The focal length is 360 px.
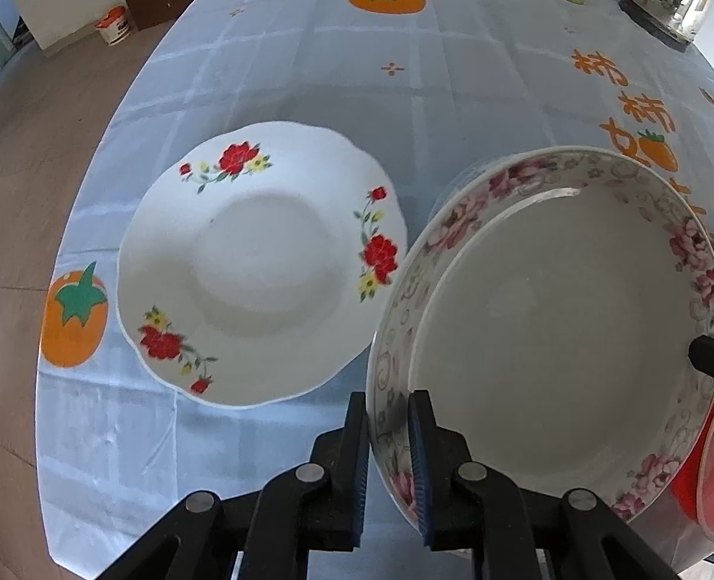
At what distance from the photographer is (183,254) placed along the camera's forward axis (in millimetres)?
217

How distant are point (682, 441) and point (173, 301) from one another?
11.52 inches

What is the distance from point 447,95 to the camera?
0.863 ft

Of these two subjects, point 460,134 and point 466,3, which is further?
point 466,3

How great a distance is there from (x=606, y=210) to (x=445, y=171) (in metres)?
0.132

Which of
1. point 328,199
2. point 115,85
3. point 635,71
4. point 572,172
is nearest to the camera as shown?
point 572,172

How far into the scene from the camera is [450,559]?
0.159m

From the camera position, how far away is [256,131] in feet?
0.725

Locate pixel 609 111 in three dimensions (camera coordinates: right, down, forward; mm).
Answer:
(248, -186, 263)

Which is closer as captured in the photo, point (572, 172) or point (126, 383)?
point (572, 172)

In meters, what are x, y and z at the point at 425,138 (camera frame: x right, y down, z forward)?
(0.048, -0.113, 0.247)

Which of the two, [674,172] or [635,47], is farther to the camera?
[635,47]

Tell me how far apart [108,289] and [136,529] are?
170 mm

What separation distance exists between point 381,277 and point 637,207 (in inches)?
5.11

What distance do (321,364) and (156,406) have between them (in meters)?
0.117

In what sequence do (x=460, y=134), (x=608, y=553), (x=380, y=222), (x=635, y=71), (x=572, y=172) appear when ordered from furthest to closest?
1. (x=635, y=71)
2. (x=460, y=134)
3. (x=380, y=222)
4. (x=572, y=172)
5. (x=608, y=553)

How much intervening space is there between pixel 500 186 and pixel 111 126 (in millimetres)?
370

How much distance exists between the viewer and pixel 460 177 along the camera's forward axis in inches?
9.27

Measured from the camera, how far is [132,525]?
6.61 inches

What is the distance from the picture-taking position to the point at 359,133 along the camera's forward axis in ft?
0.821

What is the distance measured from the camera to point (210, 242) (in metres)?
0.223

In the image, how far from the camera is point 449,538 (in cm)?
5.9

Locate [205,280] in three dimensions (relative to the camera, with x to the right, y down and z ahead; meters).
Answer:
(-0.097, -0.007, 0.215)
